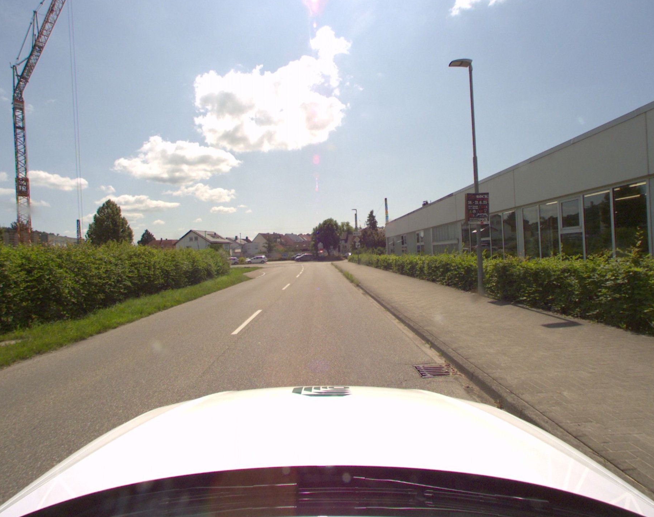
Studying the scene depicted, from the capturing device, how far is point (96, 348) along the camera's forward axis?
21.7 ft

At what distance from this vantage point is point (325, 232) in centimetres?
7420

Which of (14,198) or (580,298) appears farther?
(14,198)

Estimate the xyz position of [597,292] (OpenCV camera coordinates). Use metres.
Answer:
(4.52, 0.57, 6.01)

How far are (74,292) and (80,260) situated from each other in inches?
54.4

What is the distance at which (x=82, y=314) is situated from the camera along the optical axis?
1114cm

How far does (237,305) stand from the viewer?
1147 centimetres

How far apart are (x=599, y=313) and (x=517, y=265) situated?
250 centimetres

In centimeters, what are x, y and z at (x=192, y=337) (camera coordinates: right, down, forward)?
(-267, 155, 688)

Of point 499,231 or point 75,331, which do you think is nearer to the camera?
point 75,331

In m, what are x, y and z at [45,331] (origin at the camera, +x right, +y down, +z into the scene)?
(-6.43, 1.64, 7.79)

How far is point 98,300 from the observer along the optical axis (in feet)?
37.2

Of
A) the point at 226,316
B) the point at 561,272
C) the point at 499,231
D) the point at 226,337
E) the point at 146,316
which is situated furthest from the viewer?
the point at 499,231

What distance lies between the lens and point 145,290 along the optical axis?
600 inches

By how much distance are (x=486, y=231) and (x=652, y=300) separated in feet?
46.4

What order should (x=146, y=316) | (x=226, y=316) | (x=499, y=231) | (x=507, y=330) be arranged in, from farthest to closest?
(x=499, y=231) → (x=146, y=316) → (x=226, y=316) → (x=507, y=330)

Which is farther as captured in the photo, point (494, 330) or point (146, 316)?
point (146, 316)

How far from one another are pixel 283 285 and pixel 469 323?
12.5 meters

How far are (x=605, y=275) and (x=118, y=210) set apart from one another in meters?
61.5

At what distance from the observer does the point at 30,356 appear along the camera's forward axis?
20.3 feet

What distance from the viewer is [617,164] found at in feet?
28.7

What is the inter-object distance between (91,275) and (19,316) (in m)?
2.84

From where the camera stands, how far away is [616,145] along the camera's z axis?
8.73 m
